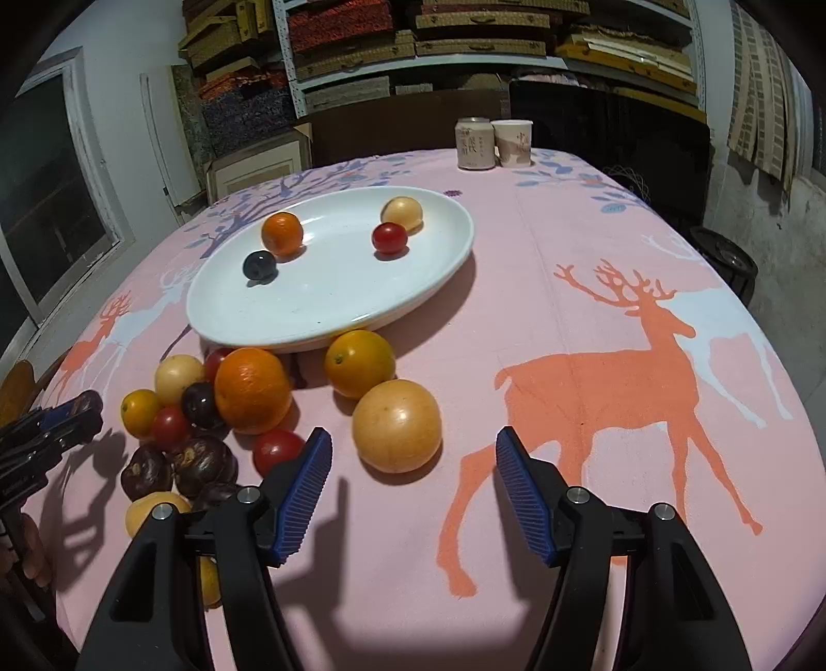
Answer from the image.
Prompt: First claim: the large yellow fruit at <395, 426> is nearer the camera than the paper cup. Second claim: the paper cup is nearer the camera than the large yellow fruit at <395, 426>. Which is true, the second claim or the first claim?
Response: the first claim

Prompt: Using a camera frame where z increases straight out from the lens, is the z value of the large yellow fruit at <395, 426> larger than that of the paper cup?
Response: no

